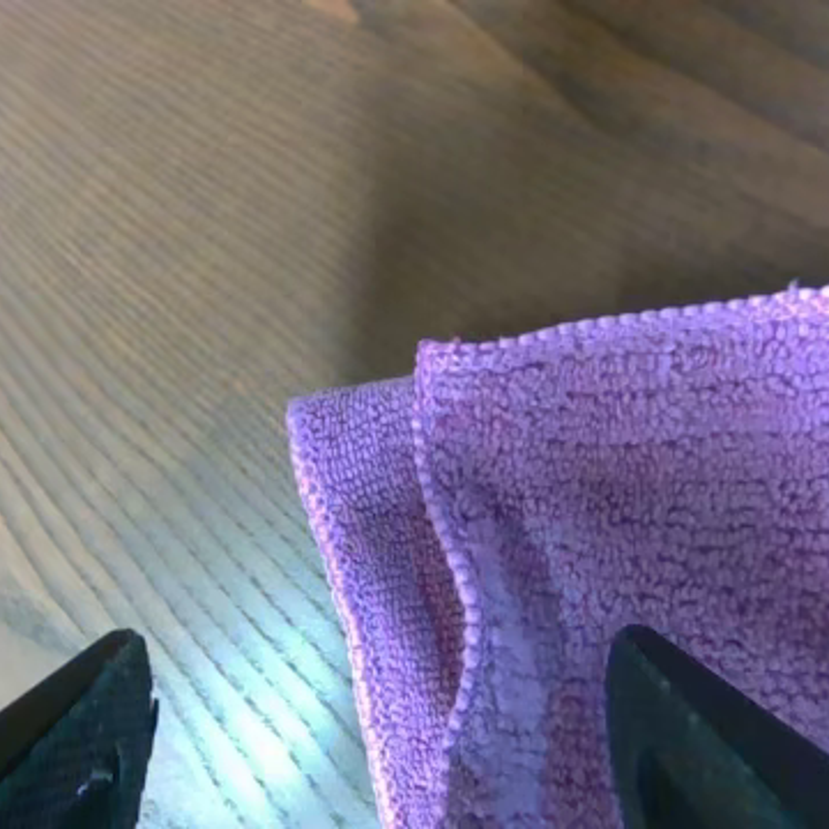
> Please give the horizontal and the vertical move that line up the jaws with the cloth near (x=744, y=498).
5.8cm to the right, 1.1cm up.
> what's the forward distance to the cloth near (x=744, y=498) from the fingertips along the gripper's pointing direction
2.7cm.
